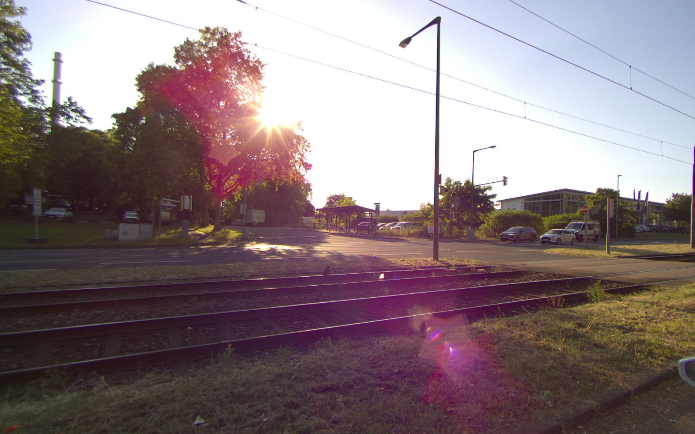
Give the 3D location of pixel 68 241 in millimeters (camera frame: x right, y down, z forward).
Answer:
(-17180, 1260, 21757)

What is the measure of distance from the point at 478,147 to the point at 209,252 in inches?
1328

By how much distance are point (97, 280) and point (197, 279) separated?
6.95 feet

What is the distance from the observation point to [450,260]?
14.0 m

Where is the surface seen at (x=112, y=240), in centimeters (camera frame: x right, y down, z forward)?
(-1509, 129, 2264)

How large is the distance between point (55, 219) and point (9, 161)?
14.4 meters

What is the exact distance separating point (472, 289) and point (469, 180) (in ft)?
119

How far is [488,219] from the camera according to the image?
163 feet

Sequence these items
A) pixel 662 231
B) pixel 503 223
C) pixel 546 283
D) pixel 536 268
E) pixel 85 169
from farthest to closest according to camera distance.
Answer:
pixel 662 231 > pixel 85 169 > pixel 503 223 > pixel 536 268 > pixel 546 283

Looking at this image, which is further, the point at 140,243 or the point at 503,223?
the point at 503,223

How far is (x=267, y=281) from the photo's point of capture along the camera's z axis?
30.9 feet

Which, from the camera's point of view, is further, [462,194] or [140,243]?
[462,194]

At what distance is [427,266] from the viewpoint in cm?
1223

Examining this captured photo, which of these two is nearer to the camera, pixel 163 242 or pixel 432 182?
pixel 432 182

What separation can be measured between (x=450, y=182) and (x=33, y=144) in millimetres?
39355

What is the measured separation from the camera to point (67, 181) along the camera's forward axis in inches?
2052

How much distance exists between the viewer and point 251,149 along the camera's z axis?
33019 millimetres

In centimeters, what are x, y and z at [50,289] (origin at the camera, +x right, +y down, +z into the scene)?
(-602, 135, 717)

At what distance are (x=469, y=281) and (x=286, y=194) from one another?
6518 cm

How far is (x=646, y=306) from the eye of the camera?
601 centimetres

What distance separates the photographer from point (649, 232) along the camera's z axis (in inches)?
2671

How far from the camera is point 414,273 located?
452 inches

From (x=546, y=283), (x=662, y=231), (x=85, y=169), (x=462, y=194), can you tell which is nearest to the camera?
(x=546, y=283)
